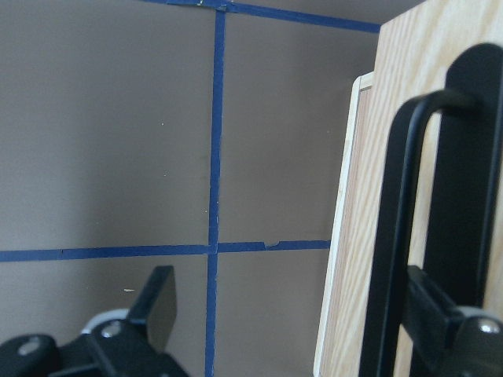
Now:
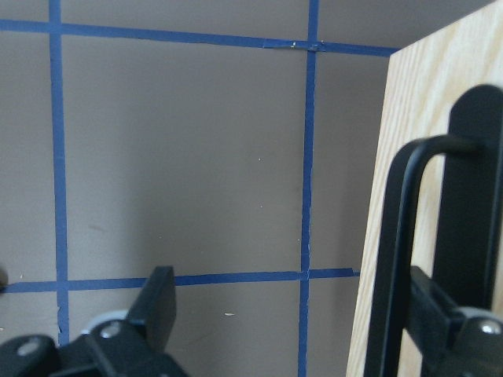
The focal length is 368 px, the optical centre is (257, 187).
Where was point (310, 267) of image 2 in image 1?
[219, 240]
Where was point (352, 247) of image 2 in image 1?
[264, 221]
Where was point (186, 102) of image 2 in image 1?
[79, 58]
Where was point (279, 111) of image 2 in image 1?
[184, 73]
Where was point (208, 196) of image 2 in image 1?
[105, 162]
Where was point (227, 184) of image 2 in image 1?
[126, 150]
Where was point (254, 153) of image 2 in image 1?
[156, 117]
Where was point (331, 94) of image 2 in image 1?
[241, 58]
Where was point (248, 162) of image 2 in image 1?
[150, 126]
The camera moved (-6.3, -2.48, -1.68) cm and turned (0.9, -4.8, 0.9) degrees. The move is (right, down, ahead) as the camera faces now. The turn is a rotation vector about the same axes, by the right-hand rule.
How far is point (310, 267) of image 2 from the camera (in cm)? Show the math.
In image 1: (219, 240)
Lens distortion: small
Without the rotation = (219, 240) rotated by (-0.9, 4.8, -0.9) degrees = (251, 246)
Shift in x = 251 − 310 = -59 px
Pixels from centre = 251 − 257 = -6 px
Depth = (focal length × move right − pixels from centre × move ahead) ÷ shift = (368 × (-6.3) − (-6) × (-1.68)) ÷ (-59) = (-2318.4 − 10.08) ÷ (-59) = -2328.48 ÷ (-59) = 39.5 cm
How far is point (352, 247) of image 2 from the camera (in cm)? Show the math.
In image 1: (264, 221)
Lens distortion: small
Without the rotation = (264, 221) rotated by (-0.9, 4.8, -0.9) degrees = (296, 227)
Shift in x = 296 − 352 = -56 px
Pixels from centre = 296 − 257 = 39 px
Depth = (focal length × move right − pixels from centre × move ahead) ÷ shift = (368 × (-6.3) − 39 × (-1.68)) ÷ (-56) = (-2318.4 − (-65.52)) ÷ (-56) = -2252.88 ÷ (-56) = 40.2 cm
